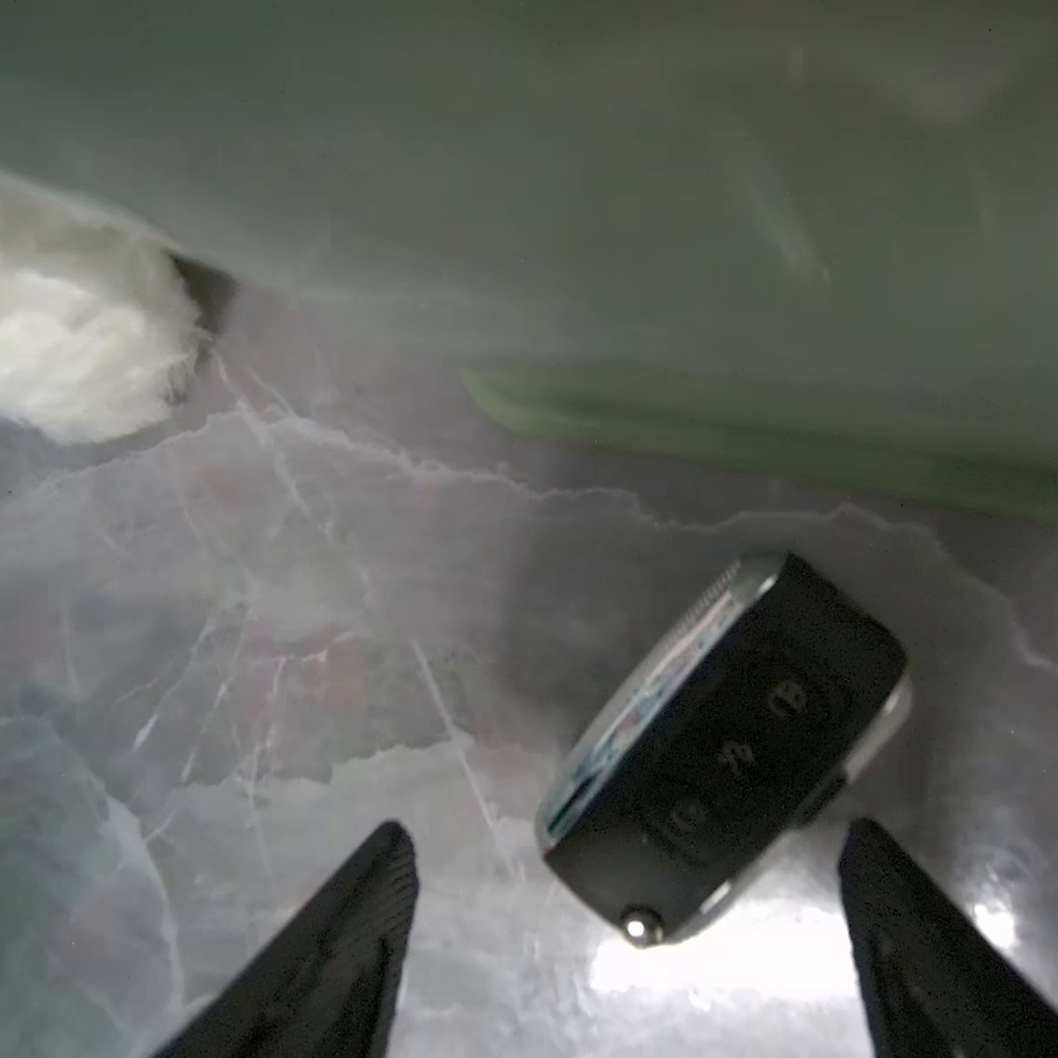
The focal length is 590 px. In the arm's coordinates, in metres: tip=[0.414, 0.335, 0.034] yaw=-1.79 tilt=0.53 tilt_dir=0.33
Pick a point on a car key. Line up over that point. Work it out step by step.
Car key: pixel (726, 750)
Spot straight below the gripper: (609, 854)
Error right in the image ≈ 0.018 m
Error up in the image ≈ 0.018 m
Image right, in the arm's axes = (cos(yaw), sin(yaw)) = (cos(-1.79), sin(-1.79)) = (-0.217, -0.976)
Image up, in the arm's axes = (-sin(yaw), cos(yaw)) = (0.976, -0.217)
Move = error right × image right + error up × image up = 0.018 × (-0.217, -0.976) + 0.018 × (0.976, -0.217) = (0.014, -0.021) m
Target = tip + move = (0.414, 0.335) + (0.014, -0.021) = (0.428, 0.314) m
Length of the move = √(0.014² + (-0.021)²) = 0.025 m
Lined up already (within 0.02 m)? 0.025 ≥ 0.02, so no
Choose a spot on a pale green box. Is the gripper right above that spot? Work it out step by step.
Pale green box: pixel (789, 441)
Spot straight below the gripper: (609, 854)
Error right in the image ≈ 0.027 m
Error up in the image ≈ 0.062 m
Image right, in the arm's axes = (cos(yaw), sin(yaw)) = (cos(-1.79), sin(-1.79)) = (-0.217, -0.976)
Image up, in the arm's axes = (-sin(yaw), cos(yaw)) = (0.976, -0.217)
Move = error right × image right + error up × image up = 0.027 × (-0.217, -0.976) + 0.062 × (0.976, -0.217) = (0.055, -0.040) m
Target = tip + move = (0.414, 0.335) + (0.055, -0.040) = (0.469, 0.295) m
Length of the move = √(0.055² + (-0.040)²) = 0.068 m
Lined up (within 0.02 m)? 0.068 ≥ 0.02, so no
